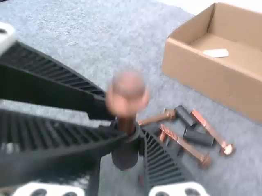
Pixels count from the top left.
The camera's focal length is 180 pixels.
How far apart are the surface at <84, 147> and the sleeve at pixel <123, 157> in real space, point to point? -> 5.1 cm
Find the distance between the surface at <205, 107> and the surface at <60, 111>. -> 21.7 cm
At what distance from the camera does the sleeve at pixel <123, 157> appear? -> 12.8 cm
